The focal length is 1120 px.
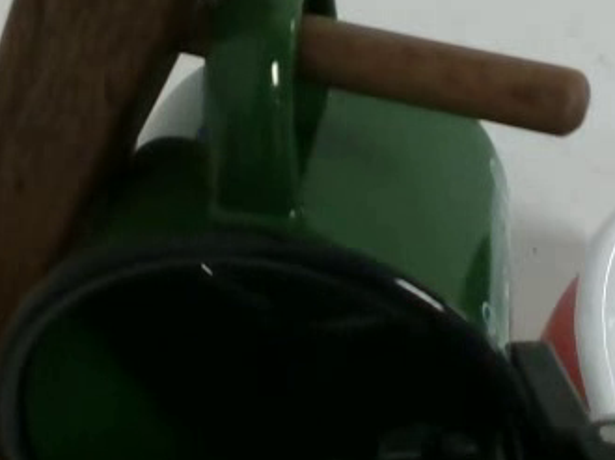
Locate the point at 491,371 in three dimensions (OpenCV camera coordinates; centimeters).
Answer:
(2.6, 2.0, 16.1)

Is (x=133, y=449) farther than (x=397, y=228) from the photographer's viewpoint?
Yes

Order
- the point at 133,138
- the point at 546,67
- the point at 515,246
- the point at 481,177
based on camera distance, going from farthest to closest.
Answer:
the point at 515,246 > the point at 481,177 > the point at 133,138 > the point at 546,67

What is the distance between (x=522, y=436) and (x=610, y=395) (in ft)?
0.361

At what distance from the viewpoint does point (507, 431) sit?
165 millimetres

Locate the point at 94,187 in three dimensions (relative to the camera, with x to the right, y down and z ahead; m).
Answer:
(-0.035, -0.007, 0.188)

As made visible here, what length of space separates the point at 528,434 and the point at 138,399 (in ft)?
0.257

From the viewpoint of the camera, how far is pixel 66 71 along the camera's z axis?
17.2 cm

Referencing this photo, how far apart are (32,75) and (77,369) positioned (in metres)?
0.055

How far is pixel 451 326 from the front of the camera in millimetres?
157

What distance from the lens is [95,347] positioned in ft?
0.666

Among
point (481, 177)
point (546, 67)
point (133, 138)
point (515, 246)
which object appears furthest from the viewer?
point (515, 246)

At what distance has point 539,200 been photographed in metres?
0.403

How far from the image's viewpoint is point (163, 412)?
21.3 cm

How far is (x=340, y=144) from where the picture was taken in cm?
17.9

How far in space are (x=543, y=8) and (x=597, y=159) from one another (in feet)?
0.240

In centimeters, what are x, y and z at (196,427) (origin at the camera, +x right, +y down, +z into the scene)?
(-2.1, 3.8, 21.5)

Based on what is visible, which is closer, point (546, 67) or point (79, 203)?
point (546, 67)

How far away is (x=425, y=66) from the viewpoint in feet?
0.521

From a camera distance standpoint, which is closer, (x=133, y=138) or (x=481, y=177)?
(x=133, y=138)

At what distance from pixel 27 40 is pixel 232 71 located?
0.115 feet

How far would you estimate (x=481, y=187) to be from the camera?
201mm
